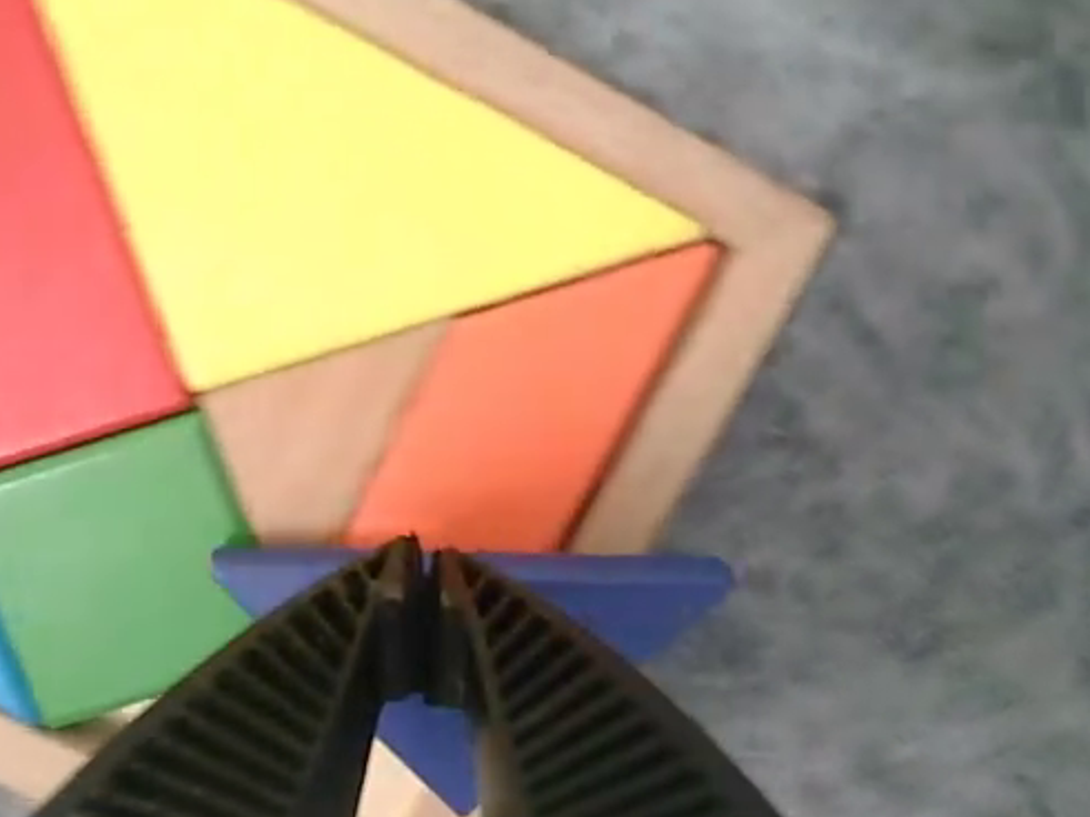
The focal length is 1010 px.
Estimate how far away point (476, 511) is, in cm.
13.4
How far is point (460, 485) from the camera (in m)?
0.133
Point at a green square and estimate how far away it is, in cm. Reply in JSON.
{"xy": [89, 538], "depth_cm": 13.5}
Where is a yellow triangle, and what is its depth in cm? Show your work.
Location: (316, 198)
Edges: (180, 361), (357, 38)
Apparent size = √((357 − 180)² + (361 − 38)²) = 368 px
True size ≈ 4.6 cm
Depth = focal length × true size ÷ apparent size = 1010 × 4.6 ÷ 368 = 12.6 cm
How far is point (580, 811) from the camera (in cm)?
8.5
